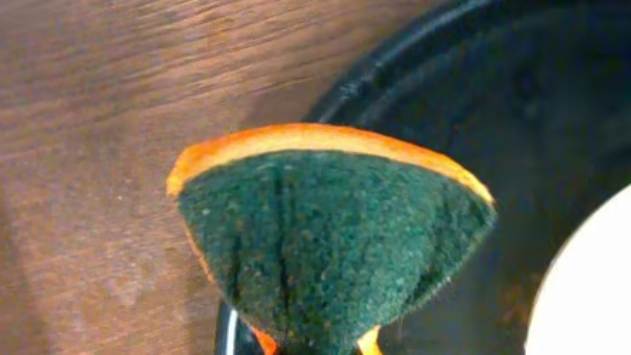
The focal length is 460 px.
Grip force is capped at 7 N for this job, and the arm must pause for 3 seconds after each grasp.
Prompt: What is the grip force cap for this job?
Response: 7 N

Prompt: Please report the distance between the lens and the sponge at (329, 230).
Response: about 7.6 cm

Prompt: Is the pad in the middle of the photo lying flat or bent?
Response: It is bent, with its top edge curving in an arc.

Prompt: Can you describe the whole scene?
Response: A dark green, rough-textured pad with an orange edge is in the middle of the view, above a brown wood-grain surface. Behind it is a black object with a curved rim, and part of a white rounded object shows at the right.

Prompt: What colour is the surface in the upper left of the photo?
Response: Brown

Prompt: Please compute the straight-line distance between the spot at (549, 56) and the sponge at (329, 230).
Response: about 18.2 cm

